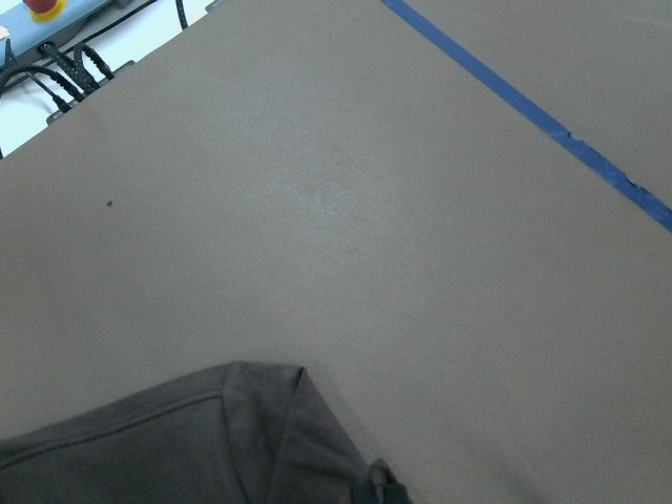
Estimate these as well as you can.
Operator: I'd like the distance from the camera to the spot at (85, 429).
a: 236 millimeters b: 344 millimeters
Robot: a: 236 millimeters
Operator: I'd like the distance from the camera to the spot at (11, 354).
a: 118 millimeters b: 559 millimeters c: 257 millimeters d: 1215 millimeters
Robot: c: 257 millimeters
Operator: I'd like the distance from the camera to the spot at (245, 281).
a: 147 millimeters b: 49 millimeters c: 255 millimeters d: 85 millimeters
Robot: c: 255 millimeters
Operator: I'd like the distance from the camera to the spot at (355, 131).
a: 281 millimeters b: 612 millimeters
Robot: a: 281 millimeters
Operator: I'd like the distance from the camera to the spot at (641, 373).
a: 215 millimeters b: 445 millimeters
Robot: a: 215 millimeters
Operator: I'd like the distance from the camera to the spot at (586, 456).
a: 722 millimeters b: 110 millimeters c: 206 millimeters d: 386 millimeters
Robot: c: 206 millimeters
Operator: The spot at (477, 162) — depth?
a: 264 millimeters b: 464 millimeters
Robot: a: 264 millimeters
